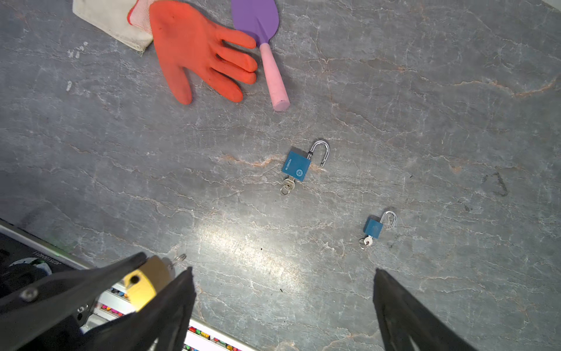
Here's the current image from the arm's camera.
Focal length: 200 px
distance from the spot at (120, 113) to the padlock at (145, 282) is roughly 0.323 m
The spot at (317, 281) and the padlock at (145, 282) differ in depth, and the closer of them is the padlock at (145, 282).
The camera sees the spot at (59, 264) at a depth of 0.315 m.
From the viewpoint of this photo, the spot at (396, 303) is 0.072 m away.
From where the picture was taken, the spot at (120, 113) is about 0.319 m away.
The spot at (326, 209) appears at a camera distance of 0.326 m.
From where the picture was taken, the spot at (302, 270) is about 0.327 m away.
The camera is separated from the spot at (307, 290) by 0.327 m.
